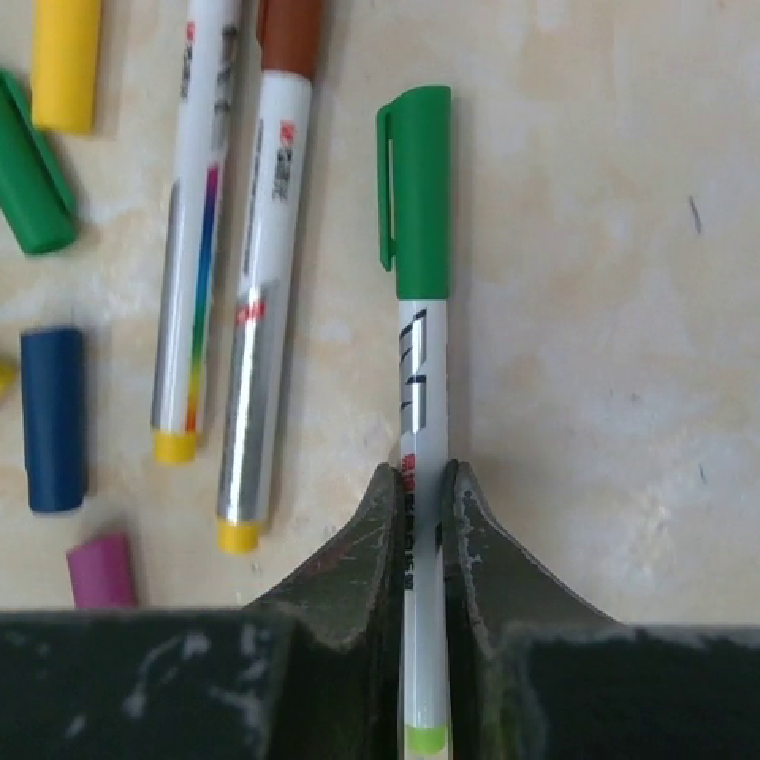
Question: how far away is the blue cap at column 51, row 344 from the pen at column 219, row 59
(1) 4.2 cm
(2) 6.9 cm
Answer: (2)

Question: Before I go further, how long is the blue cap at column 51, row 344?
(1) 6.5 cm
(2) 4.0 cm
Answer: (2)

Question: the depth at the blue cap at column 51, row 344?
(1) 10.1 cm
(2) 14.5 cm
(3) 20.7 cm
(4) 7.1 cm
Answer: (2)

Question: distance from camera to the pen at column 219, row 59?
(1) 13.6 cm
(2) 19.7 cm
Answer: (1)

